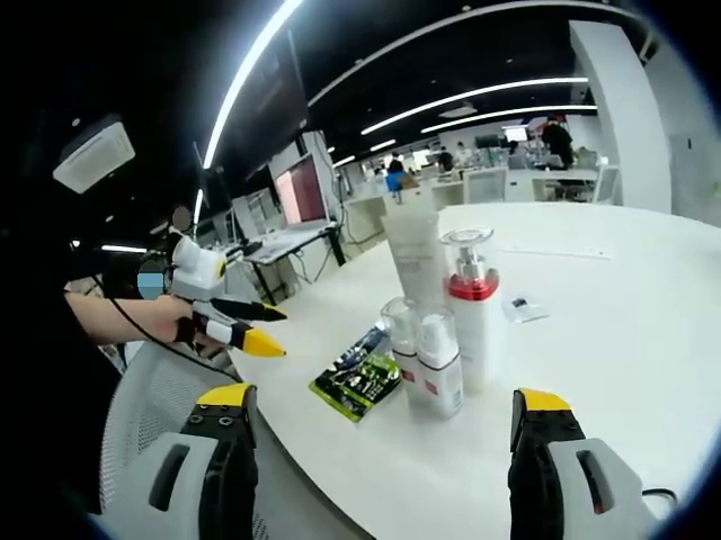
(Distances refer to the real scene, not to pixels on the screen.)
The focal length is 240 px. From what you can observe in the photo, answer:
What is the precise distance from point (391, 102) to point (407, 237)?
5.013 metres

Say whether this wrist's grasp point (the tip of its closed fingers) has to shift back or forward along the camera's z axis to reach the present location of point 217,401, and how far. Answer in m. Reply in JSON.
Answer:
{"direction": "back", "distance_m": 0.048}

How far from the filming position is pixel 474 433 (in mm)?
174

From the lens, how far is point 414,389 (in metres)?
0.214

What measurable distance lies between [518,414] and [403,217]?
16.5 centimetres

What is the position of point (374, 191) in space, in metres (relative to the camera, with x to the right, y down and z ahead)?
(-0.005, -1.305, 3.338)

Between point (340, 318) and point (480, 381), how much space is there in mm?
298

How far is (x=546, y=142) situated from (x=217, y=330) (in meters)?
4.815

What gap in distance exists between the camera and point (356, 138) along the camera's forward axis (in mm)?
4643

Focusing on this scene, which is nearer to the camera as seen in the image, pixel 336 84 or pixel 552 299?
pixel 552 299

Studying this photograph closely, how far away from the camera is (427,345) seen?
16.9cm

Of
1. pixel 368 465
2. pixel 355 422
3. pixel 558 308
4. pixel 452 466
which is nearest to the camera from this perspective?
pixel 452 466

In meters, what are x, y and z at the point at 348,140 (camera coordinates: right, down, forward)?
(-0.590, -3.149, 4.643)

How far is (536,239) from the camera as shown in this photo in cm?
51.3

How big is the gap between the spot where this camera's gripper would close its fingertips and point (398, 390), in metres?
0.147

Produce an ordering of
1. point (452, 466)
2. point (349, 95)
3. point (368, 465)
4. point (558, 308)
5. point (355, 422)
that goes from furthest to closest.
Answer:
point (349, 95), point (558, 308), point (355, 422), point (368, 465), point (452, 466)

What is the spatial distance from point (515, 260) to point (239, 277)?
1.747m

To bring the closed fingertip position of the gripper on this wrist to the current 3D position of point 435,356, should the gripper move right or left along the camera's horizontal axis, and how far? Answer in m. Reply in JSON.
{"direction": "right", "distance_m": 0.034}

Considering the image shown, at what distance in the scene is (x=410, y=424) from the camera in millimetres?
208

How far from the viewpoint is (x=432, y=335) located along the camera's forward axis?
0.540 feet

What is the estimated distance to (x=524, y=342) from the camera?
9.90 inches

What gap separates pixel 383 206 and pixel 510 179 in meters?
1.922

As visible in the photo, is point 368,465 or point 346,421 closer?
point 368,465

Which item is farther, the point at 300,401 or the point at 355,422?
the point at 300,401

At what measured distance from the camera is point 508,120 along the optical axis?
11.757 feet

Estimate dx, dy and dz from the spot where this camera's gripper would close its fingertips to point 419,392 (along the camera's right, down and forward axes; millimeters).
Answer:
(31, 52, 79)

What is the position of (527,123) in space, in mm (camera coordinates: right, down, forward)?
(3165, -3259, 3339)
